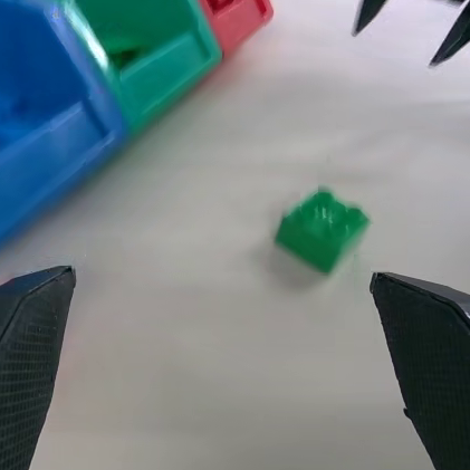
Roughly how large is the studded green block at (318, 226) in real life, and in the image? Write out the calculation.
True span ≈ 3.2 cm
Edges: (291, 209), (352, 247)
Apparent span = √((352 − 291)² + (247 − 209)²) = 72 px
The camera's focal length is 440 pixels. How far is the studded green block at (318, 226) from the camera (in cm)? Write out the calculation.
Depth = focal length × true span ÷ apparent span = 440 × 3.2 ÷ 72 = 19.6 cm
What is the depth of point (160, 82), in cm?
24.0
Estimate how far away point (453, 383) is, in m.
0.071
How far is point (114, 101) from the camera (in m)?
0.206
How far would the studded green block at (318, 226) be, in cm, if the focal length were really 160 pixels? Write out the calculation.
Depth = focal length × true span ÷ apparent span = 160 × 3.2 ÷ 72 = 7.1 cm
